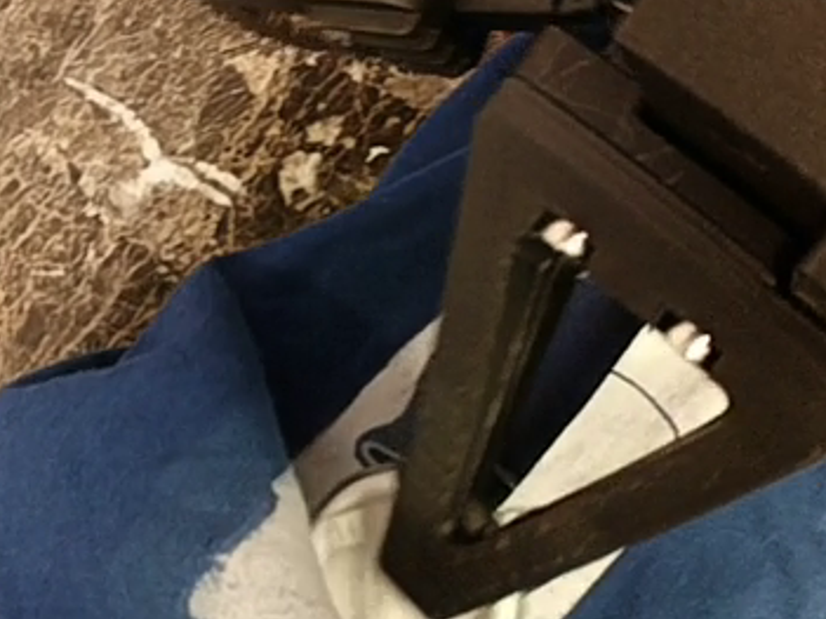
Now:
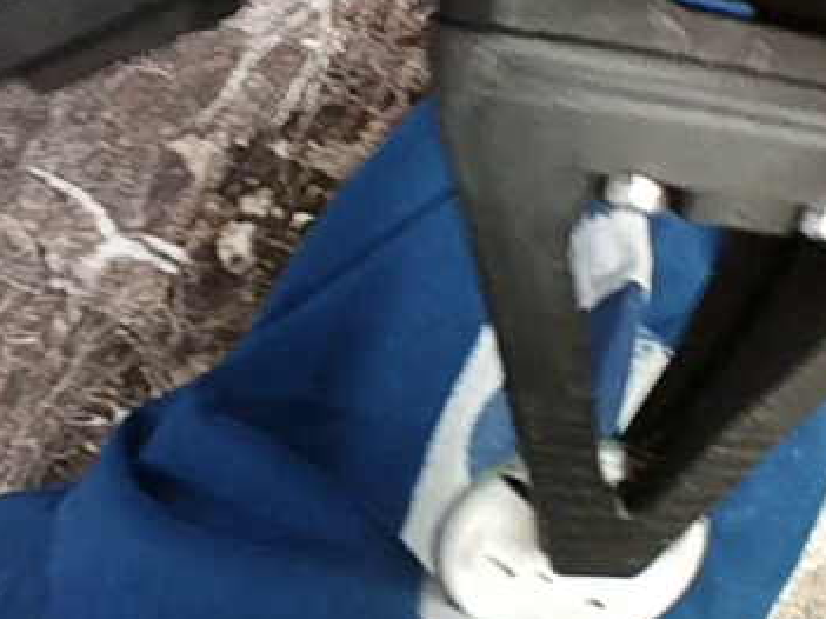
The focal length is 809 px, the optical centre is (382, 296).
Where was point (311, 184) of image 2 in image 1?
[390, 115]
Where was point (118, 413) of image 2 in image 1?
hidden
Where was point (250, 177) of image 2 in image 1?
[320, 102]
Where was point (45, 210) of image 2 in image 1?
[81, 127]
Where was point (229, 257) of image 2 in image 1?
[291, 191]
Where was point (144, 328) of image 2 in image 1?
[188, 265]
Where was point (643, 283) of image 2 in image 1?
hidden
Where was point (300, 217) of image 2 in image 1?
[375, 150]
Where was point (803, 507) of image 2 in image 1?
out of view
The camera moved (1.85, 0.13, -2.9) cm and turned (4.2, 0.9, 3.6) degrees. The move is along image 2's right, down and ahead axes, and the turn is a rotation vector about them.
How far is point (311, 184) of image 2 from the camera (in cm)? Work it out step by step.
In image 1: (390, 115)
Lens distortion: small
With the camera's turn undone = (390, 115) rotated by (-4.2, -0.9, -3.6) degrees = (368, 177)
Shift in x = 368 - 311 = 57 px
Pixels from centre = 368 - 382 = -14 px
Depth = (focal length × move right - pixels from centre × move ahead) / shift = (809 × 1.85 - (-14) × (-2.9)) / 57 = (1496.65 - 40.6) / 57 = 1456.05 / 57 = 25.5 cm
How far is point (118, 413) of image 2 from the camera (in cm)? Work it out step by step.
In image 1: hidden, so can't triangulate
Depth ≈ 24.7 cm
